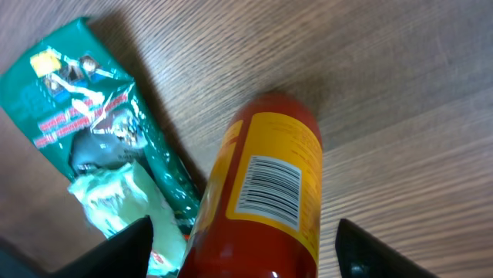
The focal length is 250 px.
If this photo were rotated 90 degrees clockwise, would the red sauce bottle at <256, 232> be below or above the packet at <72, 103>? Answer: below
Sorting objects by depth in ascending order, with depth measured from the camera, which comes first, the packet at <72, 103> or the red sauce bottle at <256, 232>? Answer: the red sauce bottle
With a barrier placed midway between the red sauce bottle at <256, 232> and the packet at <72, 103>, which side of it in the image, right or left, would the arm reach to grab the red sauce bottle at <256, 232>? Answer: right
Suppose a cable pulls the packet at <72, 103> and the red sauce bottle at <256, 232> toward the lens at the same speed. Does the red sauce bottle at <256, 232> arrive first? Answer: yes
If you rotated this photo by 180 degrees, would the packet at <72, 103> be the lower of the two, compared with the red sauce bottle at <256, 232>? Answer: yes
